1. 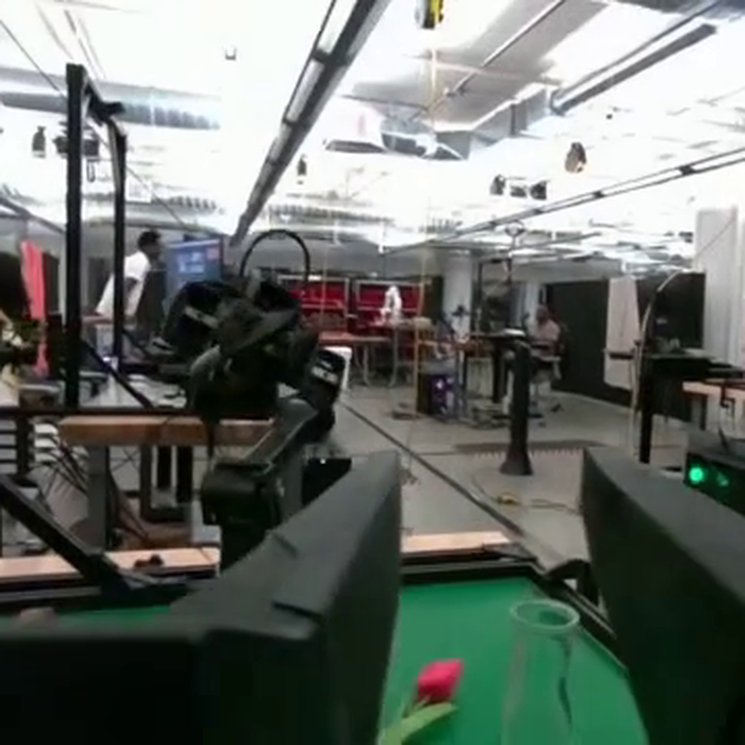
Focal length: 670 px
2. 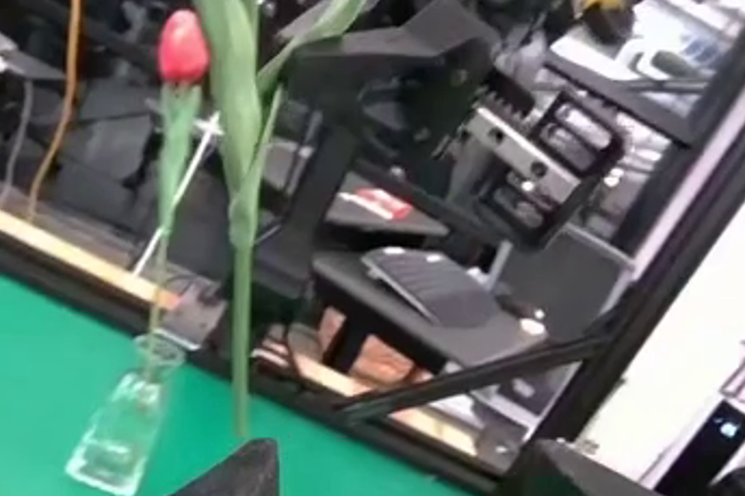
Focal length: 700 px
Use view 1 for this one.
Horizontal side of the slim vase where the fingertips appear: left
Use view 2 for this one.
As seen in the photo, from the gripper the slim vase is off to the left.
